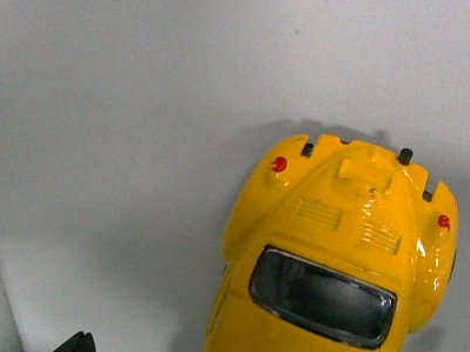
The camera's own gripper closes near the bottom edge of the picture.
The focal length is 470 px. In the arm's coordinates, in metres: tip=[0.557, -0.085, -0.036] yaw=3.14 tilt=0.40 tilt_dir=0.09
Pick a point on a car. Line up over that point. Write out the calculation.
Car: pixel (323, 324)
Going straight down, the gripper lands at: (275, 335)
Gap right in the picture ≈ 0.011 m
Gap up in the picture ≈ 0.014 m
Picture right, in the arm's axes = (cos(yaw), sin(yaw)) = (cos(3.14), sin(3.14)) = (-1.000, 0.002)
Picture up, in the arm's axes = (-sin(yaw), cos(yaw)) = (-0.002, -1.000)
Move = gap right · picture right + gap up · picture up = 0.011 · (-1.000, 0.002) + 0.014 · (-0.002, -1.000) = (-0.011, -0.014) m
New position = tip + move = (0.557, -0.085) + (-0.011, -0.014) = (0.546, -0.099) m
Length of the move = √((-0.011)² + (-0.014)²) = 0.018 m
Lined up to begin with (within 0.02 m)? 0.018 < 0.02, so yes
